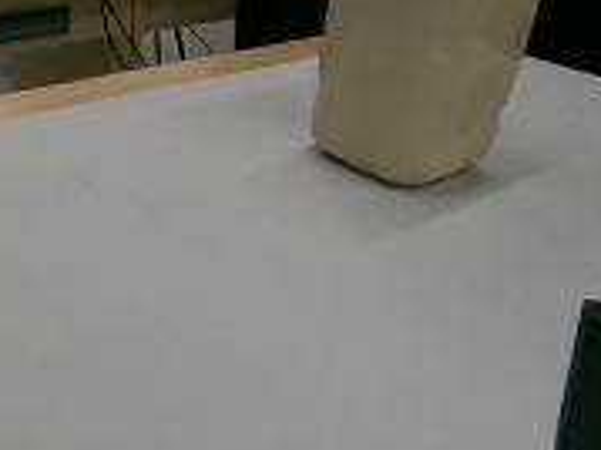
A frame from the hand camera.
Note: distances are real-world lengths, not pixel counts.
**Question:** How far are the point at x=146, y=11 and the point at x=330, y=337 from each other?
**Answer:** 151.2 centimeters

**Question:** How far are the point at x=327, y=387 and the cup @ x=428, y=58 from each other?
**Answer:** 18.1 centimeters

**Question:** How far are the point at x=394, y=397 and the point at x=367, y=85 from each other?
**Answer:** 18.4 centimeters

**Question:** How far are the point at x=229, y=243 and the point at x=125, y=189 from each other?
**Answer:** 6.8 centimeters

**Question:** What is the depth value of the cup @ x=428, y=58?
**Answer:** 36.6 centimeters

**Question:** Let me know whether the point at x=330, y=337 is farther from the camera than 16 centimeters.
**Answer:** yes

